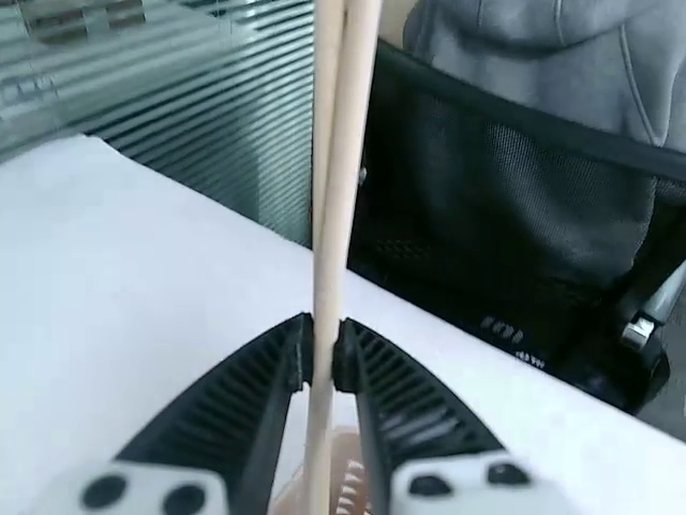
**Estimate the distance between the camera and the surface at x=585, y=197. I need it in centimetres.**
About 56.1 cm.

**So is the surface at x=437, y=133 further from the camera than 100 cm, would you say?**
Nope.

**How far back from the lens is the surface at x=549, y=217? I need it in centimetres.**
About 60.4 cm.

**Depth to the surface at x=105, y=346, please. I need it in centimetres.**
About 42.1 cm.

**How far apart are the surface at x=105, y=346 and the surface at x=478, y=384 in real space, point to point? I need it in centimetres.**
About 33.0 cm.

